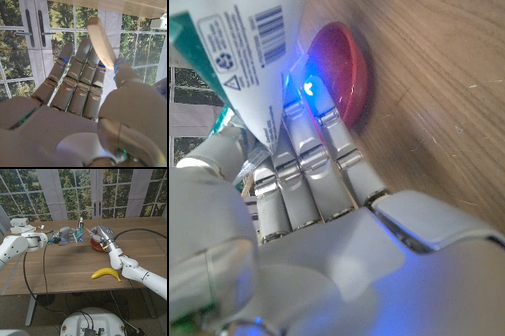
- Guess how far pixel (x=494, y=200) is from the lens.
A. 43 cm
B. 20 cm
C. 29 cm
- B
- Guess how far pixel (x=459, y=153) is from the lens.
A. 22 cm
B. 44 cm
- A
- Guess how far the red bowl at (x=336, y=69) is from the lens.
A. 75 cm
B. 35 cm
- B
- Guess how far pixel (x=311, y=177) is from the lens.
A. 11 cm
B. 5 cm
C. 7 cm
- A
